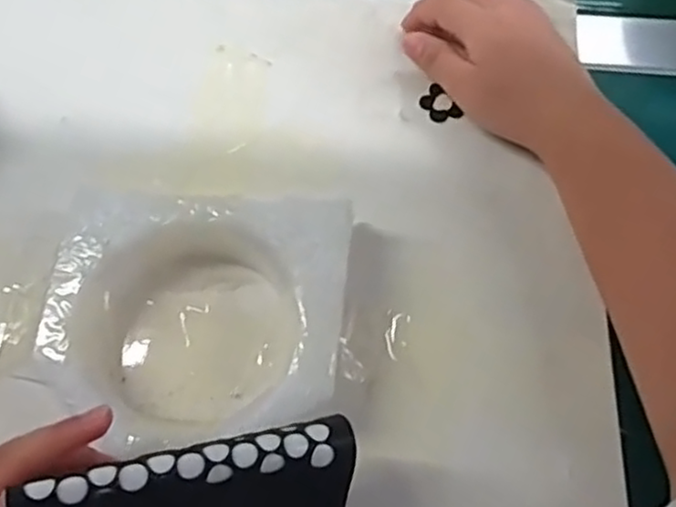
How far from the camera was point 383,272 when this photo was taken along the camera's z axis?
1.273 ft

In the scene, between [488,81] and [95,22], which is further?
[95,22]

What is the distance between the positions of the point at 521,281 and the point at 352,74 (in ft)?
0.530

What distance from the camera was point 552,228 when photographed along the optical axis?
0.386 m

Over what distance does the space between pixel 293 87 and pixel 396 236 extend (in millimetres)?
117

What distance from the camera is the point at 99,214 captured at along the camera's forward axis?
0.360 metres

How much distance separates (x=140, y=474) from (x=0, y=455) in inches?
2.56

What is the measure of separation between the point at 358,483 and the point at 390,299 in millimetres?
95

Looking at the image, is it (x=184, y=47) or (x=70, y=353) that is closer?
(x=70, y=353)

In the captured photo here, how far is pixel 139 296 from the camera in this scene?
0.372m

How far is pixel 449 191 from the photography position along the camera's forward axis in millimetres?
405

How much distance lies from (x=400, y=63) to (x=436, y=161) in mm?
70

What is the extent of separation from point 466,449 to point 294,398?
3.59 inches

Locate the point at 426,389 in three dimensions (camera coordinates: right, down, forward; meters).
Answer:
(0.045, 0.069, 0.366)

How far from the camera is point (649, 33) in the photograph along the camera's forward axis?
56.7 centimetres

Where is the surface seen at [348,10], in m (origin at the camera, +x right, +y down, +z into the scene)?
(0.006, -0.156, 0.449)

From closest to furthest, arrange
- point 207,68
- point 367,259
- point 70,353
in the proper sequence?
point 70,353 < point 367,259 < point 207,68

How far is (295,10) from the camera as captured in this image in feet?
1.464

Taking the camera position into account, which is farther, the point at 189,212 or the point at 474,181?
the point at 474,181

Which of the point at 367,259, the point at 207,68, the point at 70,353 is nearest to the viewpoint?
the point at 70,353

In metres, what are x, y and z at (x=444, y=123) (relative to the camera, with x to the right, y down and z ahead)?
(0.063, -0.078, 0.425)

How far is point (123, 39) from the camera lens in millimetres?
452

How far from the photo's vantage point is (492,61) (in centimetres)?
40.1
